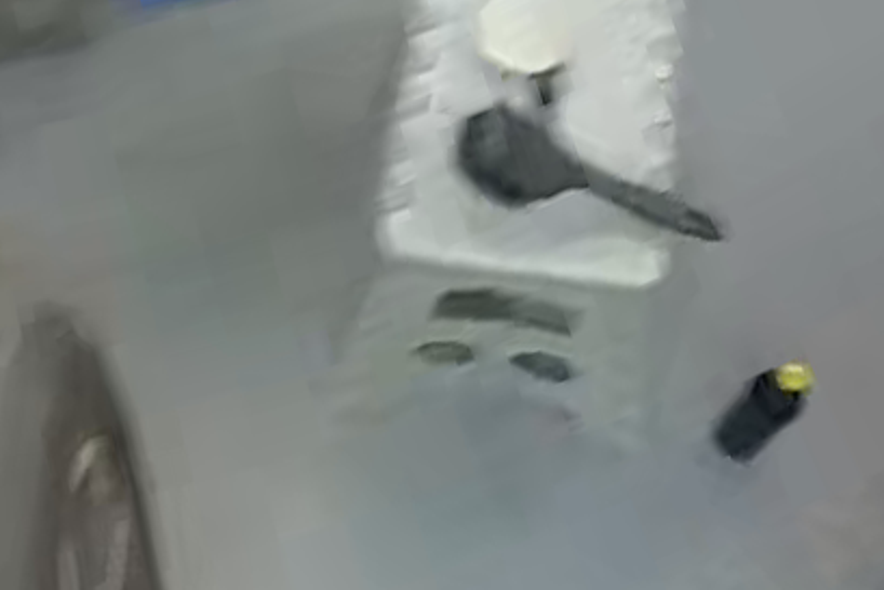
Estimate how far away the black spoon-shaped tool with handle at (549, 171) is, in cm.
105.5
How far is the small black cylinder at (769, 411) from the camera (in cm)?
118.5
